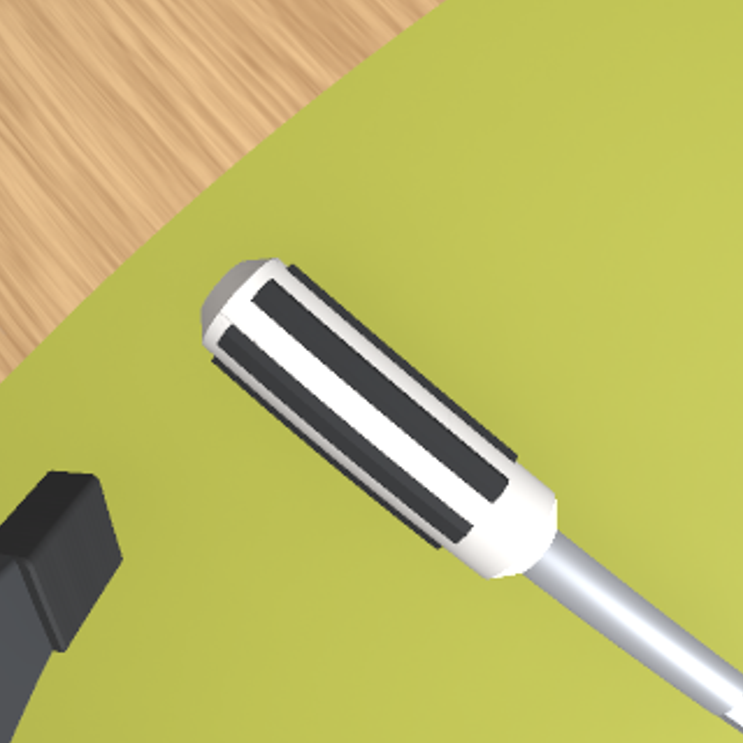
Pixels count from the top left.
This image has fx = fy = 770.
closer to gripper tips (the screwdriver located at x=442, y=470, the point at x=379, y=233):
The screwdriver located at x=442, y=470
